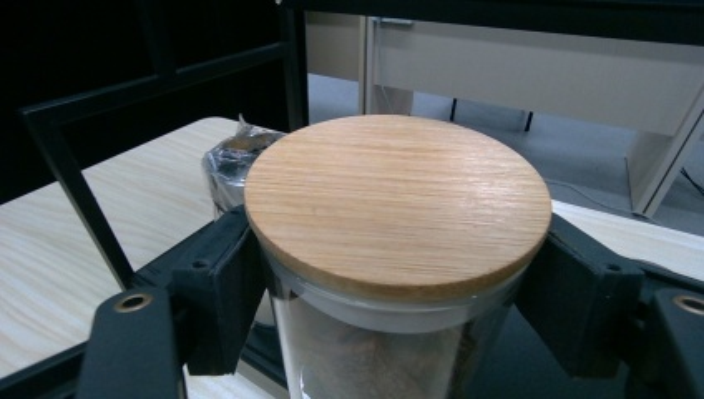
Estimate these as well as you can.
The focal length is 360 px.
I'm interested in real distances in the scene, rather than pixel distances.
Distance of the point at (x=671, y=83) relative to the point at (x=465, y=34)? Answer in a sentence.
A straight line from the point at (x=465, y=34) to the point at (x=671, y=83) would be 26.8 in long.
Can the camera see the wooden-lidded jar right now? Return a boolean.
True
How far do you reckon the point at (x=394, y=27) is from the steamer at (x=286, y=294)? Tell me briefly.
No steamer in view, so I can't say.
